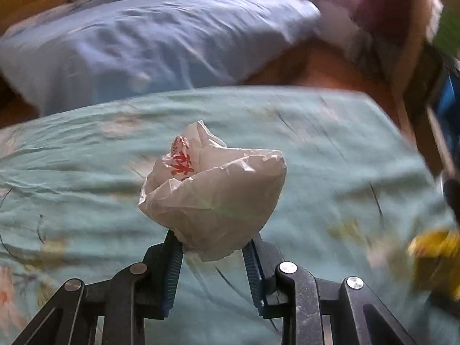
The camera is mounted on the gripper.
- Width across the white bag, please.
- Around 2.1 in across.
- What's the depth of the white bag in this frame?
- The depth is 3.0 in.
